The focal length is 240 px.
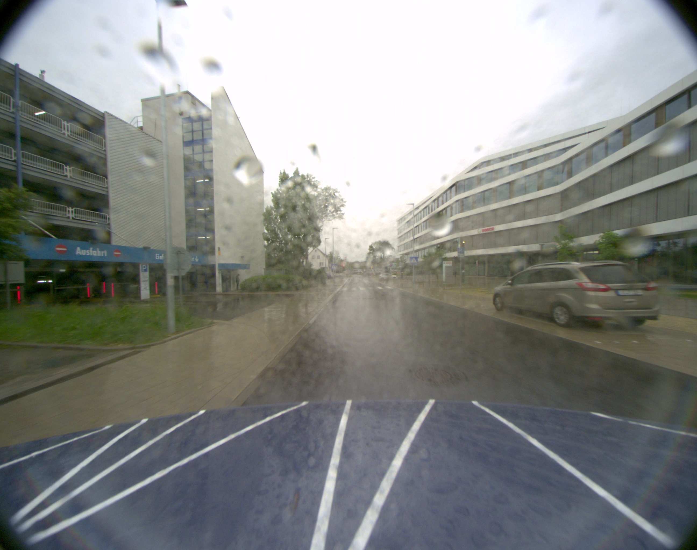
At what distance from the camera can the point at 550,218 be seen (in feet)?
123

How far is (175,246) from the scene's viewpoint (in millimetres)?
24916

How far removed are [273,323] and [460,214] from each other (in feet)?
182

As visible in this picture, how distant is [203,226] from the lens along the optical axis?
27912mm

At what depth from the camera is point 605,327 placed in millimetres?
5480

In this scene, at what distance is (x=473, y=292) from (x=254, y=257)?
2702 centimetres

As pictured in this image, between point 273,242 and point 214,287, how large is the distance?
8.51 metres

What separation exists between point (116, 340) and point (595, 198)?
43.6 metres

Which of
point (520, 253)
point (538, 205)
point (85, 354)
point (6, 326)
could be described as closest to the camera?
point (85, 354)

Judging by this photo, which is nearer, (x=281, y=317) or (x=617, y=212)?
(x=281, y=317)

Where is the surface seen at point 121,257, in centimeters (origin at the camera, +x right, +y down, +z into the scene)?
(-1392, -120, 1494)

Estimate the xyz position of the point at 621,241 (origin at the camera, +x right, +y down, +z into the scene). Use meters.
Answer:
(19.46, -2.60, 17.57)

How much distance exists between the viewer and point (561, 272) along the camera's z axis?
650 cm

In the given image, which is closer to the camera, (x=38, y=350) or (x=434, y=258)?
(x=38, y=350)

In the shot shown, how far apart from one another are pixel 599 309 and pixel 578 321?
21.5 inches

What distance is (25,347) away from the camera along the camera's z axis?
528cm

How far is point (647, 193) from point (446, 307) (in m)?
28.3

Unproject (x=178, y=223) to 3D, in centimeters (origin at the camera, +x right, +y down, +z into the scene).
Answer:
(-1729, -552, 2476)

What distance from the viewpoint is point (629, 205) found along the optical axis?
82.3ft

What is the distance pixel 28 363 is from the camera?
15.2ft

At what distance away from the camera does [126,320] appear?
283 inches

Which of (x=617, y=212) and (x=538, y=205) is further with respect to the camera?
(x=538, y=205)

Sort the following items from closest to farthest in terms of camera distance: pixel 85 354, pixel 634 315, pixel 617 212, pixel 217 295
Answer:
pixel 85 354 → pixel 634 315 → pixel 217 295 → pixel 617 212
